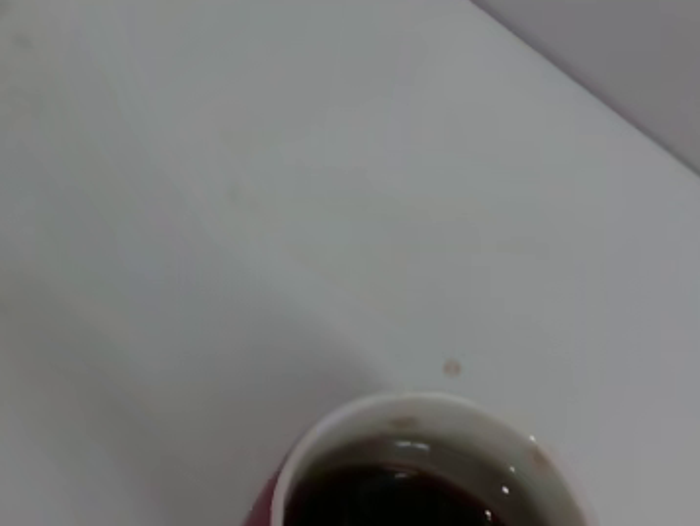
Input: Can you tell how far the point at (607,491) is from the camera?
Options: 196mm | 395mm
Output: 395mm
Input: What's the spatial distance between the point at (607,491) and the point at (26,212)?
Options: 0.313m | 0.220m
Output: 0.220m
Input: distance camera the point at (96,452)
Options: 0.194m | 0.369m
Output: 0.369m
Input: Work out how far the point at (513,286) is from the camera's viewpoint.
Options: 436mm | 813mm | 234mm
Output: 436mm
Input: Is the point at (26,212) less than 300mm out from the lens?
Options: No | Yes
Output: No
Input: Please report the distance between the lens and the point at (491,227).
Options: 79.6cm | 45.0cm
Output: 45.0cm
